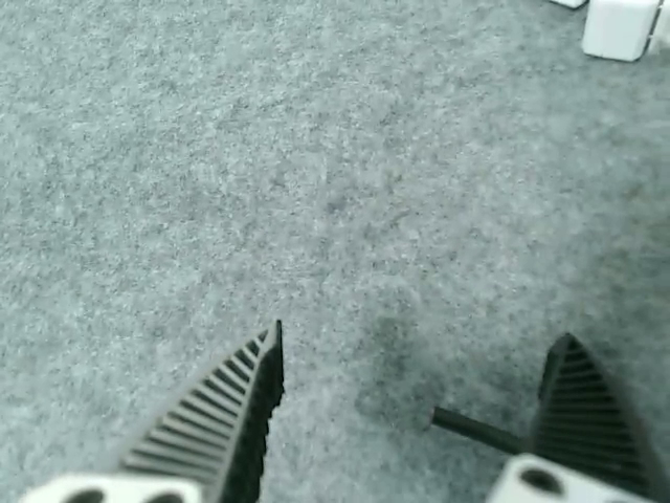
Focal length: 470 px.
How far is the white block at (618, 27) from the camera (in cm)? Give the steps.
Actual size ≈ 1.9 cm
Edges: (586, 22), (650, 32)
Size in the image = √((650 - 586)² + (32 - 22)²) = 65 px
Depth = focal length · actual size / size in the image = 470 · 1.9 / 65 = 13.7 cm
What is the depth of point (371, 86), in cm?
16.7
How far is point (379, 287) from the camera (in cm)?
14.8
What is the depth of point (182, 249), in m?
0.166
